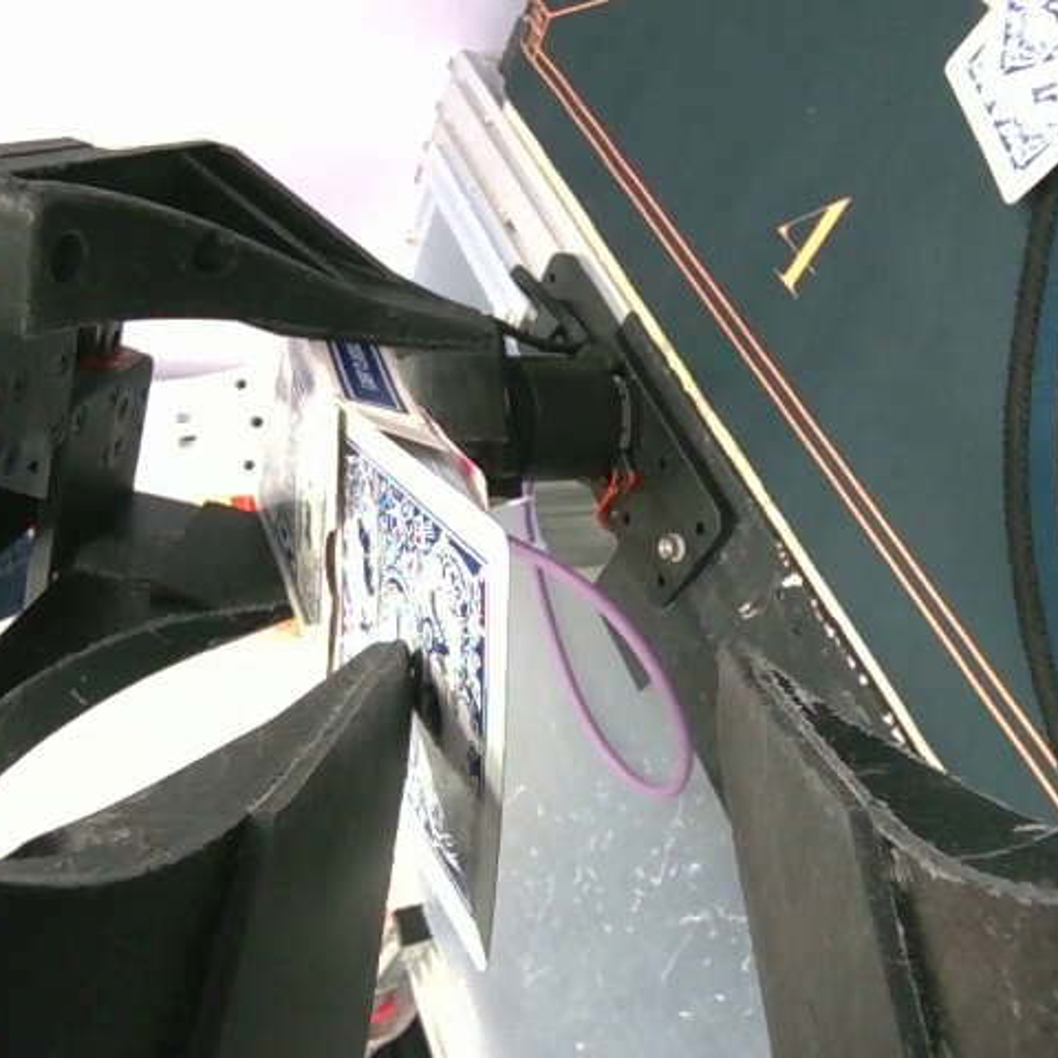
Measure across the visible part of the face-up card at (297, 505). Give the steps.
Physical span ≈ 5.9 cm
Edge pixels: (292, 598), (308, 343)
Span in the image = √((308 − 292)² + (598 − 343)²) = 256 px
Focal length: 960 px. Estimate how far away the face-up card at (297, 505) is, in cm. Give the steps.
Distance from the camera = focal length × physical span / span in the image = 960 × 5.9 / 256 = 22.1 cm
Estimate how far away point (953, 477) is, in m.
0.34
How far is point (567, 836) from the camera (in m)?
0.57
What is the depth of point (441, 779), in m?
0.14
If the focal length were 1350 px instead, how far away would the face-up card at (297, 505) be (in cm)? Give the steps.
Distance from the camera = focal length × physical span / span in the image = 1350 × 5.9 / 256 = 31.1 cm
